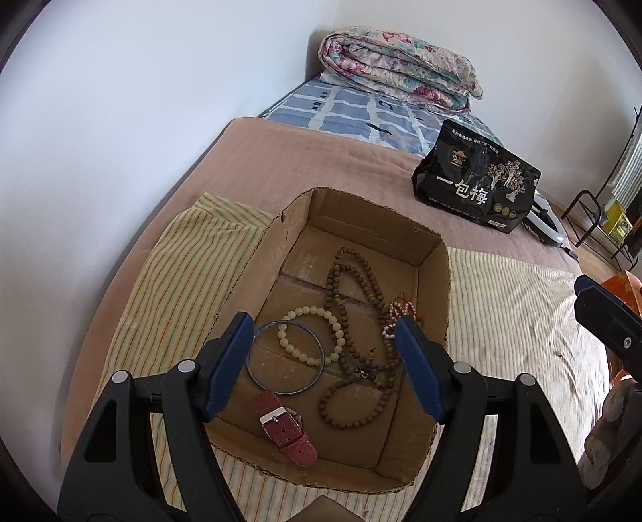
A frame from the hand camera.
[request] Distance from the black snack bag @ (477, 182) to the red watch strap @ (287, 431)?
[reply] approximately 43.7 cm
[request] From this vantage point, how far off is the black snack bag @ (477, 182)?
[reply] approximately 35.3 cm
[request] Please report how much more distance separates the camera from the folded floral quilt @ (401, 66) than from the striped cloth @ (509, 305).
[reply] approximately 49.5 cm
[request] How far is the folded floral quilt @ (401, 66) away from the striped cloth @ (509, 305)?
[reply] approximately 99.8 cm
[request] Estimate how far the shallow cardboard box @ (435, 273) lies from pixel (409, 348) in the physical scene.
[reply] approximately 17.8 cm
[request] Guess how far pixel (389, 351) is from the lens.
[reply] approximately 22.4 cm
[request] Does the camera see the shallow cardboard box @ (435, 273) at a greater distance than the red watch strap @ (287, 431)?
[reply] yep
